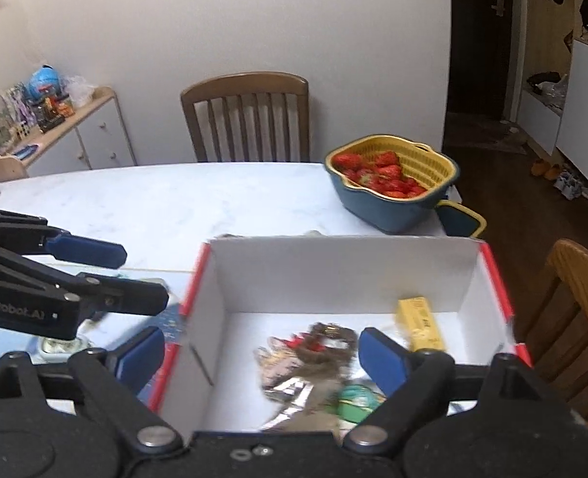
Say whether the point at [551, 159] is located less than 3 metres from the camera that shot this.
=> Yes.
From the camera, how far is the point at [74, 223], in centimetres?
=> 59 centimetres.
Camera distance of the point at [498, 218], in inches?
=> 68 inches.
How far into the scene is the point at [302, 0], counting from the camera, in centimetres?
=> 102 centimetres.
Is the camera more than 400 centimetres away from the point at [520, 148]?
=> No.
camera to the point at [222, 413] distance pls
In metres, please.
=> 0.31 metres.
